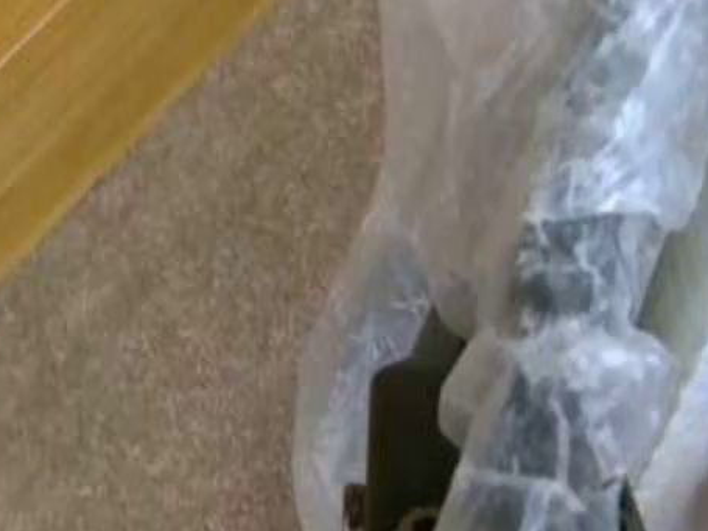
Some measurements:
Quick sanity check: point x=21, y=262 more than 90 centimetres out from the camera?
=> nope
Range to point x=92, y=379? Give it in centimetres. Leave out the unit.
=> 37.9
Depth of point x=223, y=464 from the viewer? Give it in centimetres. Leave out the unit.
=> 36.0
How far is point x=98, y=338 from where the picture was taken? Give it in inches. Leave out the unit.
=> 15.1
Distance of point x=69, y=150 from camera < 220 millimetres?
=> nope
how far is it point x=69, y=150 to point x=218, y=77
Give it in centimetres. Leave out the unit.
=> 8.0
